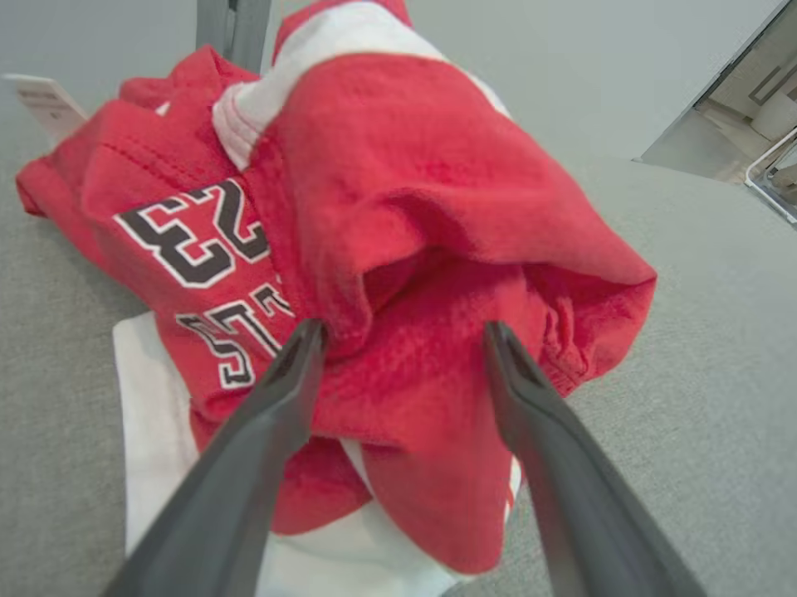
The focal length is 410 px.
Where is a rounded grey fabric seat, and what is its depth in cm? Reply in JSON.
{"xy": [730, 373], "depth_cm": 27.7}
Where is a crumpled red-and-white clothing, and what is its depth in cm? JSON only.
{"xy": [421, 165], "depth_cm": 9.5}
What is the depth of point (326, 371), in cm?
10.4
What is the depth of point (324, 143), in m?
0.095
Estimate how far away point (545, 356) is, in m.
0.127
